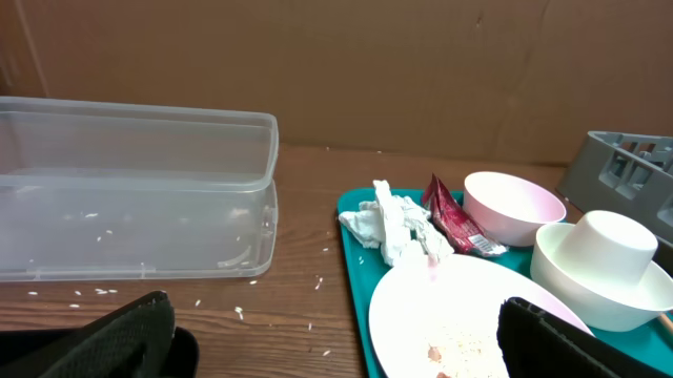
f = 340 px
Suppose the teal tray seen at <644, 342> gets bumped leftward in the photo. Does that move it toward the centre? yes
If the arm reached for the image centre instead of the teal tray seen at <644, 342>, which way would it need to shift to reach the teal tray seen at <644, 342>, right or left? right
